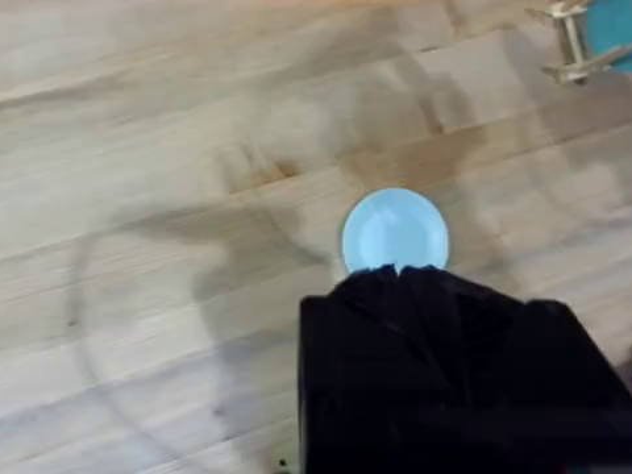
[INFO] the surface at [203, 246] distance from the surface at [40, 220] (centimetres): 15.0
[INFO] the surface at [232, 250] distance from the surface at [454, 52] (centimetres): 31.9
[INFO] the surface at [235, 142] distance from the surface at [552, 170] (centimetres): 35.1
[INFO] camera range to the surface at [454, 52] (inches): 20.7
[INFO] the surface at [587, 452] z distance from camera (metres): 0.107
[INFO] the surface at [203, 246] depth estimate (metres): 0.462
